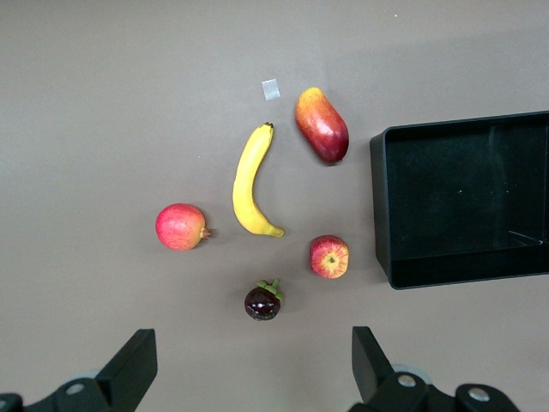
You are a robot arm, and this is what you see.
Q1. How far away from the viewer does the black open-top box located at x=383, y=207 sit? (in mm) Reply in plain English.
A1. The camera is separated from the black open-top box located at x=383, y=207 by 496 mm.

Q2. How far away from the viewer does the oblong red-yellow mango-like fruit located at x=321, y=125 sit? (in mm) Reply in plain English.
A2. The camera is separated from the oblong red-yellow mango-like fruit located at x=321, y=125 by 498 mm.

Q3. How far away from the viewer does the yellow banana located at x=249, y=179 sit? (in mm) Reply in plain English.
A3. The camera is separated from the yellow banana located at x=249, y=179 by 531 mm.

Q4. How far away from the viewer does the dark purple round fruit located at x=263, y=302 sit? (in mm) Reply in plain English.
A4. The camera is separated from the dark purple round fruit located at x=263, y=302 by 552 mm.

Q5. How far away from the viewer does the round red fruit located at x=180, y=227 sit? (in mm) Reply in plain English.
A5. The camera is separated from the round red fruit located at x=180, y=227 by 511 mm.

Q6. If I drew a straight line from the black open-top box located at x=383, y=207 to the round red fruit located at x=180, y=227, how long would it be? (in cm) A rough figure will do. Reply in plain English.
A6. A straight line from the black open-top box located at x=383, y=207 to the round red fruit located at x=180, y=227 would be 31 cm long.

